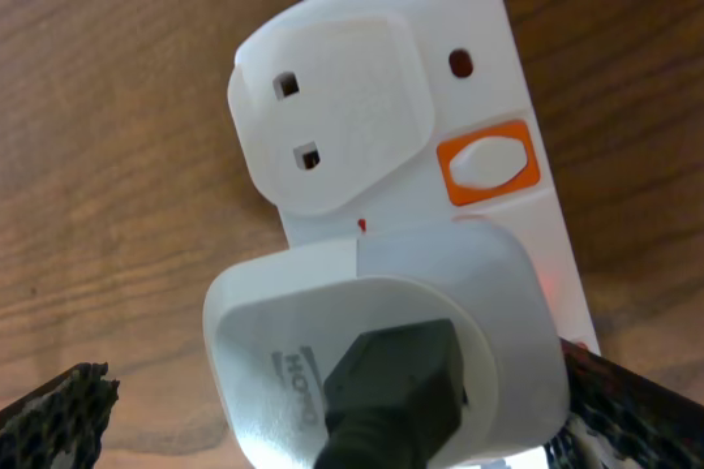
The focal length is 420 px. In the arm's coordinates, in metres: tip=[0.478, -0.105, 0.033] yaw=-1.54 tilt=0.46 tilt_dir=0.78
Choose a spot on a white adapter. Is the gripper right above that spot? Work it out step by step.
White adapter: at (383, 112)
Going straight down, the gripper lands at: (298, 387)
Offset right in the picture: about 0.016 m
Offset up in the picture: about 0.062 m
Picture right, in the arm's axes = (cos(yaw), sin(yaw)) = (cos(-1.54), sin(-1.54)) = (0.031, -1.000)
Picture up, in the arm's axes = (-sin(yaw), cos(yaw)) = (1.000, 0.031)
Move = offset right * picture right + offset up * picture up = 0.016 * (0.031, -1.000) + 0.062 * (1.000, 0.031) = (0.062, -0.014) m
Target = tip + move = (0.478, -0.105) + (0.062, -0.014) = (0.540, -0.119) m
Distance to move = sqrt(0.062^2 + (-0.014)^2) = 0.064 m
Lined up (within 0.02 m)? 0.064 >= 0.02, so no
